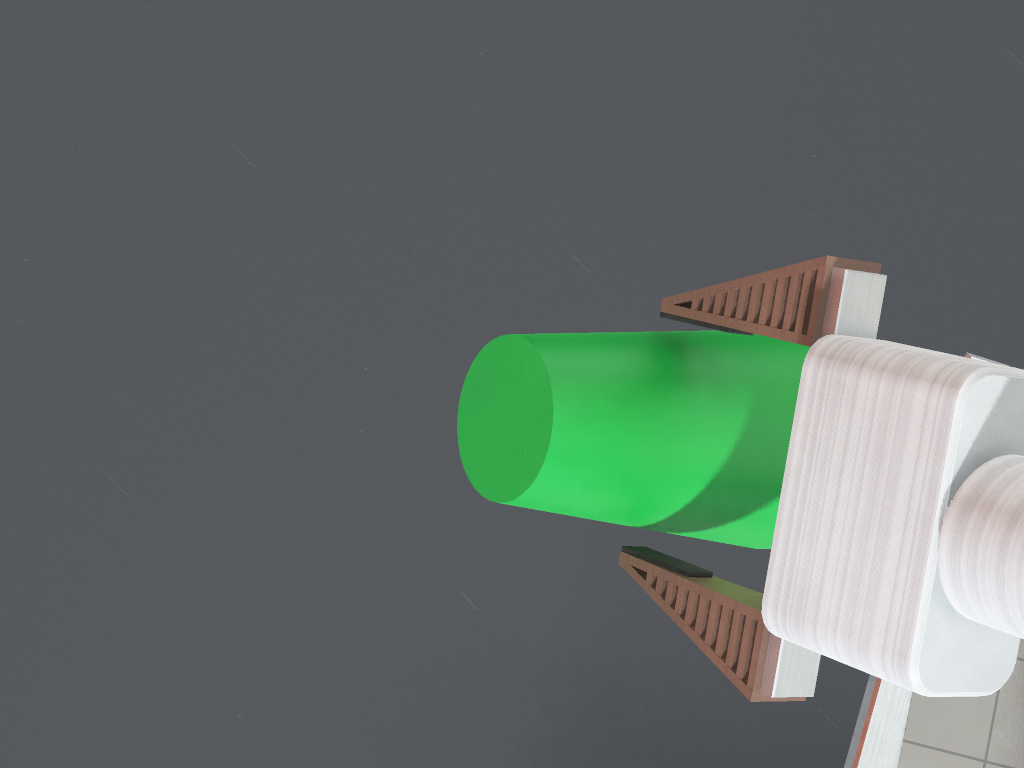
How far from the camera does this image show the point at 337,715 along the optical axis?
5.219ft

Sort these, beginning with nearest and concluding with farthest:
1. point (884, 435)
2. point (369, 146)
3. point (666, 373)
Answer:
point (884, 435), point (666, 373), point (369, 146)

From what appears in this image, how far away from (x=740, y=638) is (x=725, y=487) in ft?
0.192

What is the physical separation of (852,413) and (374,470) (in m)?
1.125

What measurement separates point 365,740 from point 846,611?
109.1cm

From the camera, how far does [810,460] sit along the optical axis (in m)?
0.551

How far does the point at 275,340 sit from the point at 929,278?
1.780 feet

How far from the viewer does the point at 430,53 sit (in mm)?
1746

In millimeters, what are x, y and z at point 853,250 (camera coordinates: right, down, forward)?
(284, -111, 1703)

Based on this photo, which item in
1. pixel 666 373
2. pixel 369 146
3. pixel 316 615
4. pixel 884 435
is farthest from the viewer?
pixel 369 146

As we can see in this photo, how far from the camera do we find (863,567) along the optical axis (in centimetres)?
53.2

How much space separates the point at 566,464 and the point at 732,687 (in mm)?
1037

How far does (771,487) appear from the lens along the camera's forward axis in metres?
0.636

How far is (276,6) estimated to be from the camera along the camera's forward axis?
1755mm

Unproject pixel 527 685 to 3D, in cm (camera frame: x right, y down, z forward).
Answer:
(1.2, 23.6, 160.0)

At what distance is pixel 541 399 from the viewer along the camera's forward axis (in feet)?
1.965

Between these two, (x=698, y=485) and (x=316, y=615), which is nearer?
(x=698, y=485)

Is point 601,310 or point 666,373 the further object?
point 601,310

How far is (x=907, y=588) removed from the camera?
0.518 m

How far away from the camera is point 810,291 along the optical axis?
1.875 ft

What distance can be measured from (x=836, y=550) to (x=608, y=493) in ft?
0.304

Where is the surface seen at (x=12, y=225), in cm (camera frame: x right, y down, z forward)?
(-41.4, -13.1, 169.7)

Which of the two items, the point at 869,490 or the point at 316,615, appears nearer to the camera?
the point at 869,490
